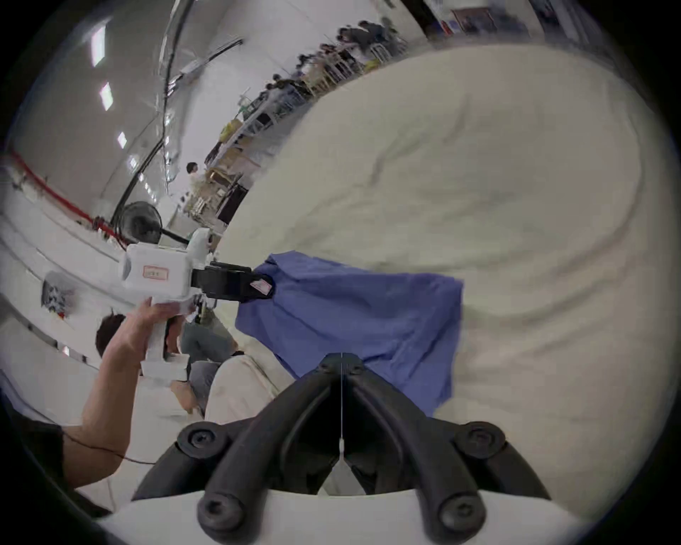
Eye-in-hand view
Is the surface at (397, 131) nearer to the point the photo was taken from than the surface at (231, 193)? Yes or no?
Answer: yes
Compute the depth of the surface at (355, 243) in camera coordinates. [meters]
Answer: The camera sees the surface at (355, 243) at a depth of 0.323 m.
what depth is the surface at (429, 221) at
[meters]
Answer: The distance from the camera to the surface at (429, 221) comes out to 0.256 m.
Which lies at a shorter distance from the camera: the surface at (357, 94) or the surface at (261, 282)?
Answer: Checking the surface at (357, 94) against the surface at (261, 282), the one with less depth is the surface at (261, 282).
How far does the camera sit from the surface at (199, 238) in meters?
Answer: From the viewpoint of this photo, the surface at (199, 238) is 0.235 m away.
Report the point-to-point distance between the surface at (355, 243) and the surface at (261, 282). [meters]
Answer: The surface at (355, 243) and the surface at (261, 282) sit about 0.163 m from each other.
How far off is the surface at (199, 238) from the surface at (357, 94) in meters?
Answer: The distance separating the surface at (357, 94) and the surface at (199, 238) is roughly 0.903 m.
